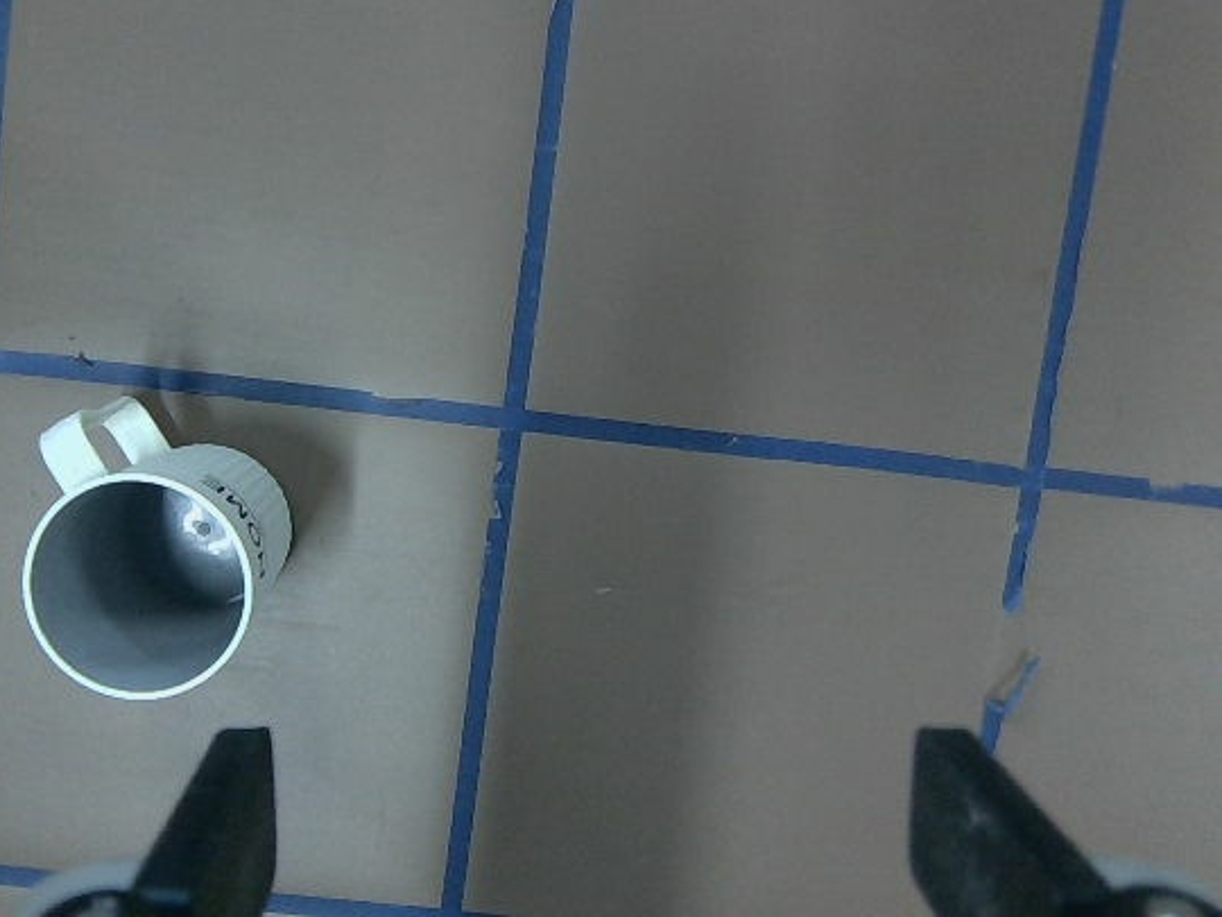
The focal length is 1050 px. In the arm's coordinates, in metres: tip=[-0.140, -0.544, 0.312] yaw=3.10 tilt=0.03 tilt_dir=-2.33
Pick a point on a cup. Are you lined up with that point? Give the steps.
Cup: pixel (159, 553)
Spot straight below the gripper: (516, 450)
Offset right in the picture ≈ -0.160 m
Offset up in the picture ≈ -0.045 m
Picture right, in the arm's axes = (cos(yaw), sin(yaw)) = (cos(3.10), sin(3.10)) = (-0.999, 0.042)
Picture up, in the arm's axes = (-sin(yaw), cos(yaw)) = (-0.042, -0.999)
Move = offset right × picture right + offset up × picture up = -0.160 × (-0.999, 0.042) + (-0.045) × (-0.042, -0.999) = (0.162, 0.038) m
New position = tip + move = (-0.140, -0.544) + (0.162, 0.038) = (0.022, -0.506) m
Distance to move = √(0.162² + 0.038²) = 0.166 m
Lined up (within 0.02 m)? 0.166 ≥ 0.02, so no
